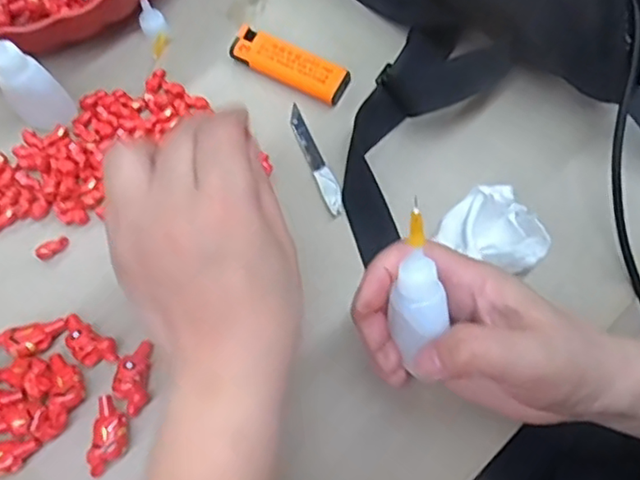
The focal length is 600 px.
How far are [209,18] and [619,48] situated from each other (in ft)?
0.86

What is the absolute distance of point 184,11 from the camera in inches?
16.71

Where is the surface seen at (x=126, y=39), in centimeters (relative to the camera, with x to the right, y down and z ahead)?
(-13.4, -13.8, 41.6)

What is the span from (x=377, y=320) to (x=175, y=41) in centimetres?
25.5

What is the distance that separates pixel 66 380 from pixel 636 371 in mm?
282

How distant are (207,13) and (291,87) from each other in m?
0.09

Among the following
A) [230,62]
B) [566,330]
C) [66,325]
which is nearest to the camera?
[566,330]

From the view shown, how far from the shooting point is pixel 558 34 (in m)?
0.34

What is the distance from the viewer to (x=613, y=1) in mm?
322

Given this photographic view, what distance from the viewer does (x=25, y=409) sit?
0.31m

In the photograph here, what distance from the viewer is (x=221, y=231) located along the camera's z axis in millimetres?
223

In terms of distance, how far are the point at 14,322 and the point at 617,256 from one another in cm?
34.3

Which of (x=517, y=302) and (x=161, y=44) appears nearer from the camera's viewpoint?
(x=517, y=302)

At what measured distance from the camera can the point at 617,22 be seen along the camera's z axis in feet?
1.07

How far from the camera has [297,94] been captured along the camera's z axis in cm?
38.8

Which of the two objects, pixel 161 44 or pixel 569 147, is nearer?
pixel 569 147

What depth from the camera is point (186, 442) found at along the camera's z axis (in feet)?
0.77

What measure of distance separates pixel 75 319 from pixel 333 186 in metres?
0.17

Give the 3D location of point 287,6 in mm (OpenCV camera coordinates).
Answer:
(-22, -160, 413)

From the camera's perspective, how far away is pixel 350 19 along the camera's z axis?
41.0 centimetres

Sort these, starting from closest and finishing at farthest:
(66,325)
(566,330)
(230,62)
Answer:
(566,330) → (66,325) → (230,62)

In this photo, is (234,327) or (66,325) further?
(66,325)

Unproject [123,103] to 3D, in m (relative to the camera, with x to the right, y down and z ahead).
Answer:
(-0.126, -0.088, 0.387)
